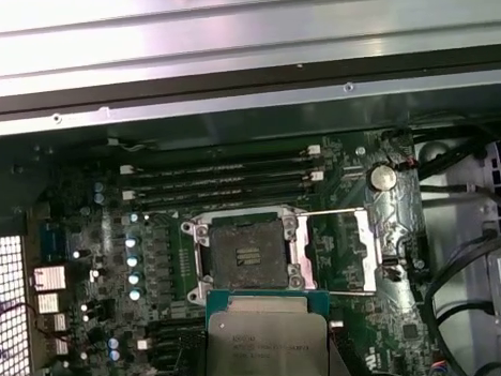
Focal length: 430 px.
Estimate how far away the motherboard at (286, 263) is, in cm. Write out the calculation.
Real size ~ 30.1 cm
Edge pixels: (35, 272), (427, 259)
Size in the image = sqrt((427 - 35)**2 + (272 - 259)**2) = 392 px
Depth = focal length * real size / size in the image = 430 * 30.1 / 392 = 33.0 cm
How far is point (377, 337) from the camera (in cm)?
33.4
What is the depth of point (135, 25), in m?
0.375
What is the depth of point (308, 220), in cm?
34.0
